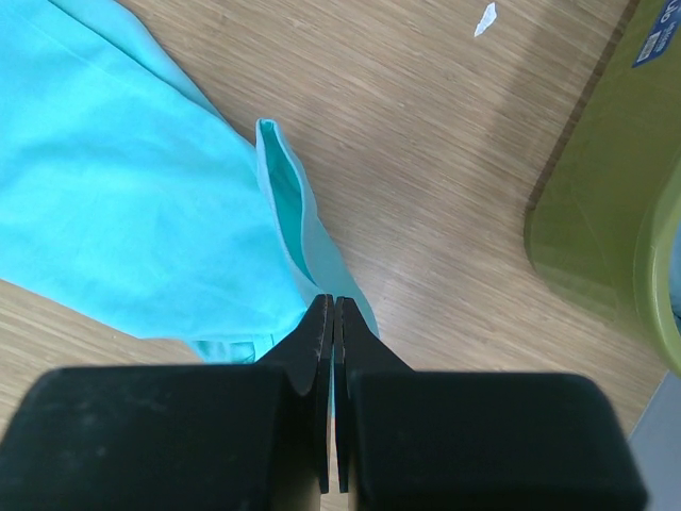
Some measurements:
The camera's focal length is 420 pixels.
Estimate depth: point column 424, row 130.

34cm.

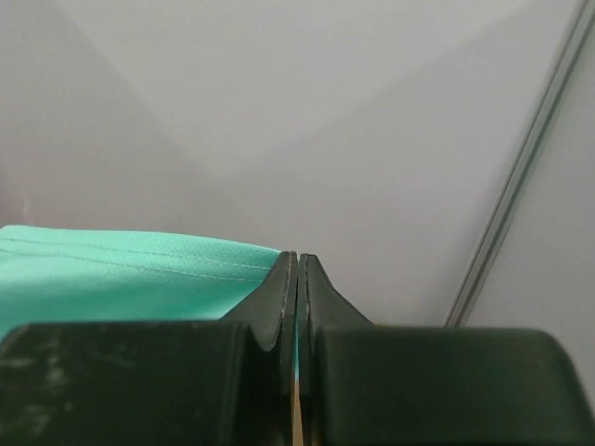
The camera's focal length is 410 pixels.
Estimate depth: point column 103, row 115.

82cm.

